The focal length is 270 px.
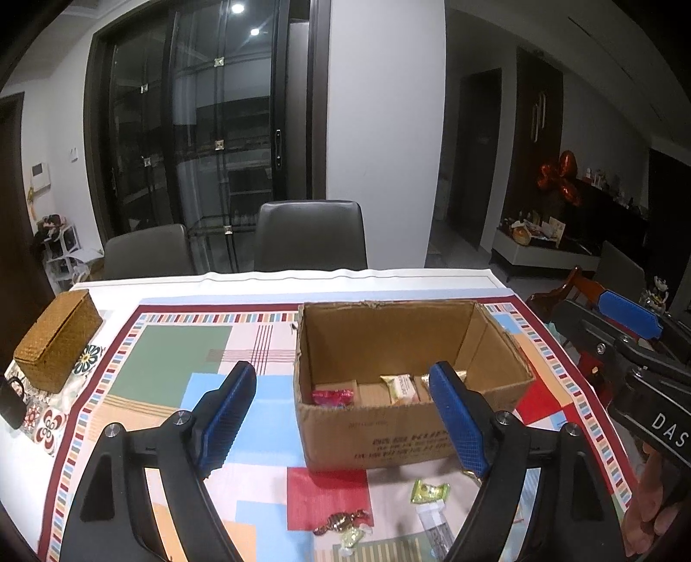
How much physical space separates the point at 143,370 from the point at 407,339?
45.9 centimetres

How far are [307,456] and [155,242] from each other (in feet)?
2.61

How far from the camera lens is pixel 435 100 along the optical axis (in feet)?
3.35

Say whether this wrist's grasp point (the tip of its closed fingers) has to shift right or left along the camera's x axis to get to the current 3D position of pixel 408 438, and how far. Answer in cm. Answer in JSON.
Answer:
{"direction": "right", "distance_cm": 6.4}

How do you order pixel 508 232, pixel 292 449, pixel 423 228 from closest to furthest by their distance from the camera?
pixel 292 449
pixel 423 228
pixel 508 232

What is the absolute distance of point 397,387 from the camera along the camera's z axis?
344mm

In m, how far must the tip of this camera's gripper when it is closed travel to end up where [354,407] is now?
0.08

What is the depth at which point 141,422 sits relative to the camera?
0.29 m

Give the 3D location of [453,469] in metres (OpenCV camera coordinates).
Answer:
(0.142, 0.225, 0.265)

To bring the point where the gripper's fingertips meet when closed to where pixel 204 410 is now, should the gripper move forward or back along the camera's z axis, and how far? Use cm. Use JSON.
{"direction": "back", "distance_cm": 5.5}

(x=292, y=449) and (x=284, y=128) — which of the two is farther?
(x=284, y=128)

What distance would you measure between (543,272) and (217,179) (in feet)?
9.49

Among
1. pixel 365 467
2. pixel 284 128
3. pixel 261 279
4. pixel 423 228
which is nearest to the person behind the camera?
pixel 365 467

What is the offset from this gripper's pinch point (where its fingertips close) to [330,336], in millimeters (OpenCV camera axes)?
(-15, 19, 202)

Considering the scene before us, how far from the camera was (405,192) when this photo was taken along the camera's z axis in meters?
1.30

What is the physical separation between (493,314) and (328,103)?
1.14m

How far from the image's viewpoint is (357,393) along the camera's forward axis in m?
0.36

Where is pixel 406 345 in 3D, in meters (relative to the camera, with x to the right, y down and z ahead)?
(0.087, 0.070, 0.350)

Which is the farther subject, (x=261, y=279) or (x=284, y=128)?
(x=284, y=128)

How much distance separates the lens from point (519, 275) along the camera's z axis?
2108 mm

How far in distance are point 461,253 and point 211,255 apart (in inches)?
92.24

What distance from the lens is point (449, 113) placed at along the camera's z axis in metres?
2.71

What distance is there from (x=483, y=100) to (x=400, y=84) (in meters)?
2.03

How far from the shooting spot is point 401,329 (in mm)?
336

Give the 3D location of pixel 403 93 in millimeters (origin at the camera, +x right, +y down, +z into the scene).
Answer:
(297, -978, 1003)

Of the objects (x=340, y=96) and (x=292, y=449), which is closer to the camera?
(x=292, y=449)

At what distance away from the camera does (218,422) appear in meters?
0.07
